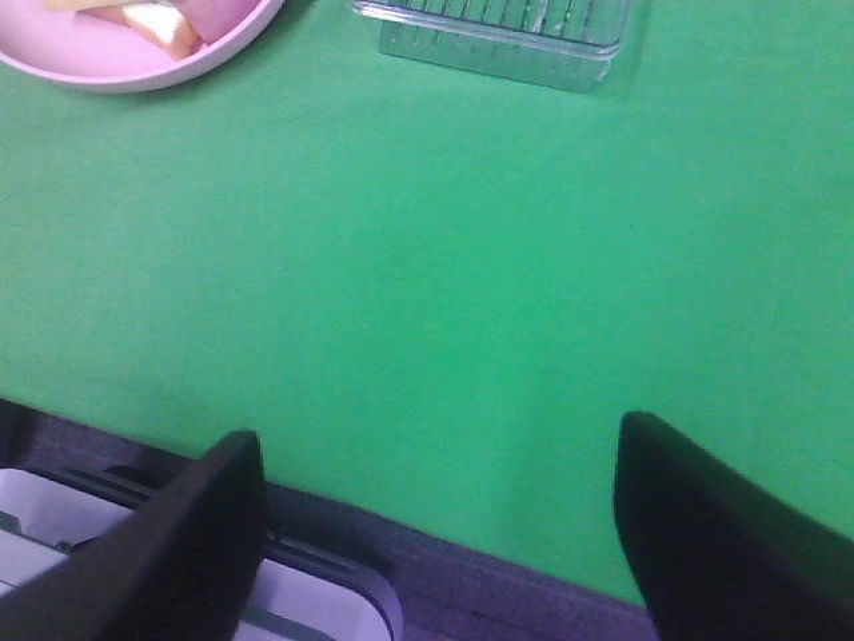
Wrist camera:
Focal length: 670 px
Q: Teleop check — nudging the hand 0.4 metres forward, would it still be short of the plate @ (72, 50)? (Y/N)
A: N
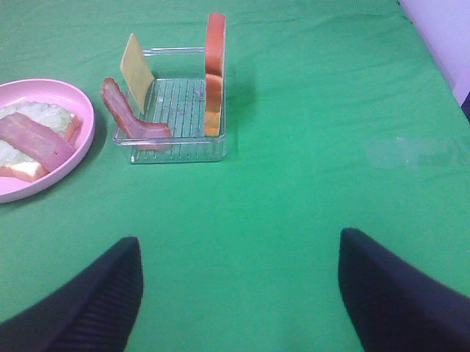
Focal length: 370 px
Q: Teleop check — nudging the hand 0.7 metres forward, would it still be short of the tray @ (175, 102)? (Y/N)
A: N
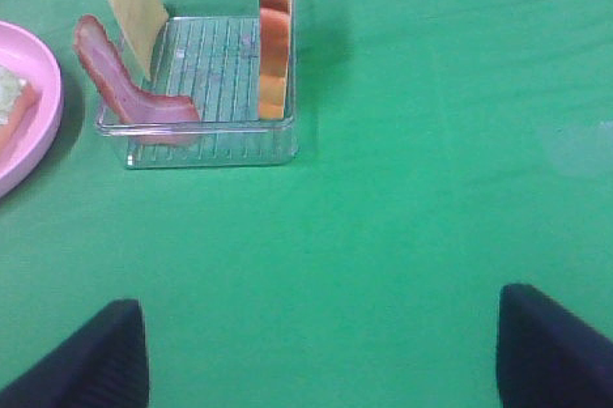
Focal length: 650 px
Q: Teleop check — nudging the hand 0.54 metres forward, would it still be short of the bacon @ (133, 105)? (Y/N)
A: N
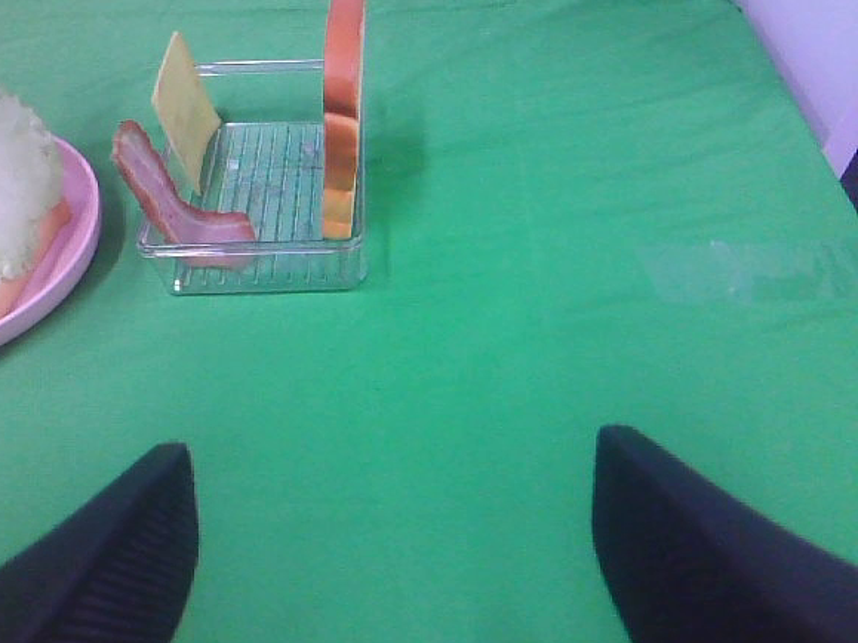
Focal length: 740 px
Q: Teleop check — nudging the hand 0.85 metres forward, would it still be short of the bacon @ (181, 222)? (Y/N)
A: N
